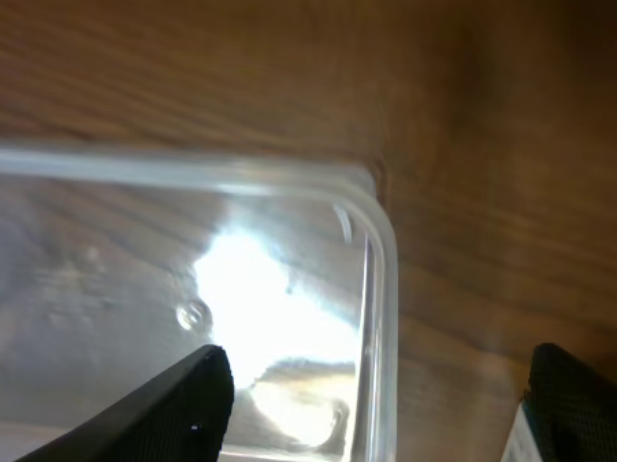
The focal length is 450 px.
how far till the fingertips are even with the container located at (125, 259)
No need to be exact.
11 cm
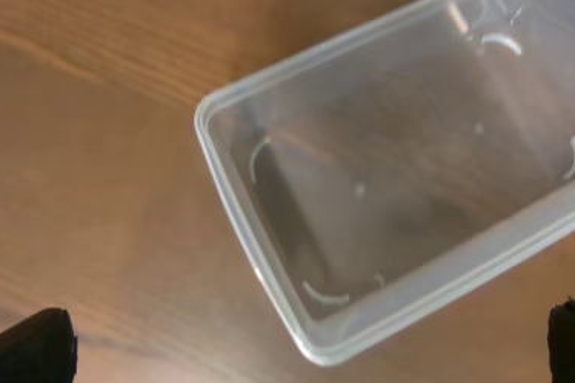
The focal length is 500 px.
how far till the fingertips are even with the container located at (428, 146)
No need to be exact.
32 cm
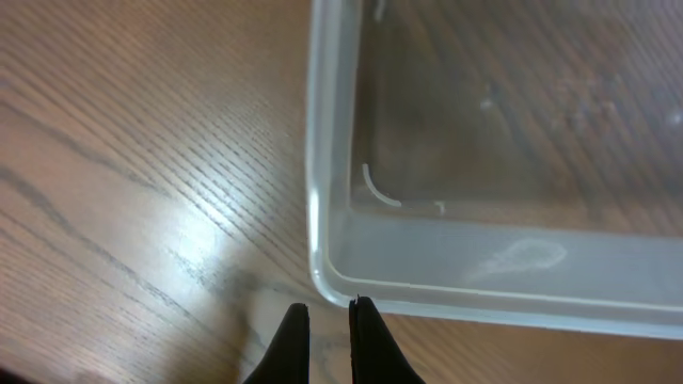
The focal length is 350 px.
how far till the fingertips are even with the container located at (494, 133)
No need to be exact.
17 cm
